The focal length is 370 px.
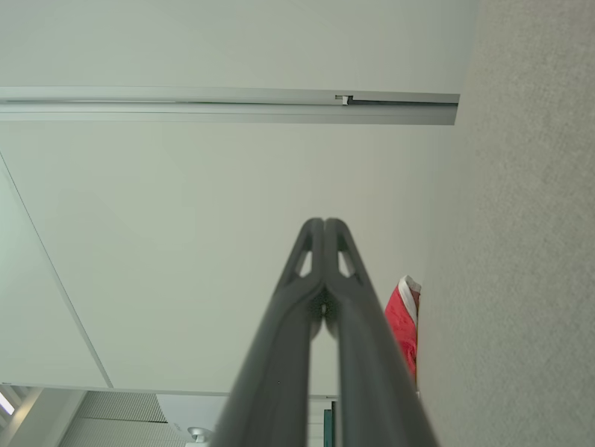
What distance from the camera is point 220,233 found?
93.1cm

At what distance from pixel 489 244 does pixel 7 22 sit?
88.4 centimetres

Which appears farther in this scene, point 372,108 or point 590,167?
point 372,108

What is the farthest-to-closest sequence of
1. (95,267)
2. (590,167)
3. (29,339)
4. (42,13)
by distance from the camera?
(29,339) → (95,267) → (42,13) → (590,167)

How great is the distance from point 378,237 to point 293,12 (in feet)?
1.731

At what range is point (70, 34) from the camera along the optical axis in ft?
2.254

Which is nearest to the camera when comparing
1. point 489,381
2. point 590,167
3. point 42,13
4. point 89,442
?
point 590,167

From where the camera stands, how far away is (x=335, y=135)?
752mm

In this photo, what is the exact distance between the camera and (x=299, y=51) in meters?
0.665

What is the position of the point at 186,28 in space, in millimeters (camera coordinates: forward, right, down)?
(661, -199, -350)

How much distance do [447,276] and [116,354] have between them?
3.968 feet

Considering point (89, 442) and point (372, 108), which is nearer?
point (372, 108)

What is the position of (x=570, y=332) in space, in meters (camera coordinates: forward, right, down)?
(0.195, 0.155, 0.062)

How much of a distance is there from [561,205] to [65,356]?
4.936 feet

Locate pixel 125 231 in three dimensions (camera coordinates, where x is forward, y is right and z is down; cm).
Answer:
(95.1, -42.7, 1.8)

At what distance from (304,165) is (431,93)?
0.978 feet

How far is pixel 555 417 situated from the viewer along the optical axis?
0.688 ft

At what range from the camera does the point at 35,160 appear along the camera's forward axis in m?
0.851

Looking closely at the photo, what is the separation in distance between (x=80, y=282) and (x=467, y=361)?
3.476 ft

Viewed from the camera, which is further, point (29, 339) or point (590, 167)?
point (29, 339)

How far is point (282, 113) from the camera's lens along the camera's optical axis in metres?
0.736

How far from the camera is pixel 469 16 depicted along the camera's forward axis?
23.57 inches

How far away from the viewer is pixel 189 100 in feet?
2.438
